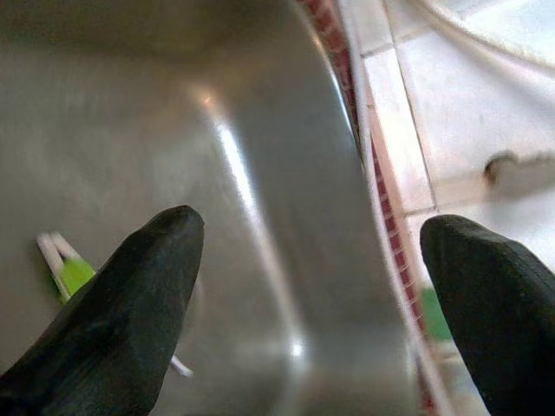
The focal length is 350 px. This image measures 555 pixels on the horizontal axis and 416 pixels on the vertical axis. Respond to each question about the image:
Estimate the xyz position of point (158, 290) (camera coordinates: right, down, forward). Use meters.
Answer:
(-0.024, 0.017, 0.069)

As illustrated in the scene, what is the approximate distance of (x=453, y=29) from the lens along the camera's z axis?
351mm

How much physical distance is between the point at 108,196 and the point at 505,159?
386 millimetres

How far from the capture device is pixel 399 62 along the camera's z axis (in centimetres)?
37.9

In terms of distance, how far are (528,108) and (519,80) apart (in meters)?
0.03

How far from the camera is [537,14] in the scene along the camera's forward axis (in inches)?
12.71

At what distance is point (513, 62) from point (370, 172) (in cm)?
18.2

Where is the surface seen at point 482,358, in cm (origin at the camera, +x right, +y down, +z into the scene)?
(4.4, 3.3, 7.4)

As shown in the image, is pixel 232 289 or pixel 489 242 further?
pixel 232 289

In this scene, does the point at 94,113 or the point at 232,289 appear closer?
the point at 94,113

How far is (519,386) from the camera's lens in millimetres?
64

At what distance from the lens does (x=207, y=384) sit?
0.33 metres

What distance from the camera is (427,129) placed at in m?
0.39

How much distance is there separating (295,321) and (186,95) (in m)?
0.28

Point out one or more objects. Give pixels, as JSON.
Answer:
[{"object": "green-tipped utensil", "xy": [69, 273]}]

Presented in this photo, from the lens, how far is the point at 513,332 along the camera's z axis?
0.213 feet

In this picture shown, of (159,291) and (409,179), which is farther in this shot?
(409,179)

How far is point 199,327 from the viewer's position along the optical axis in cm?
32.8
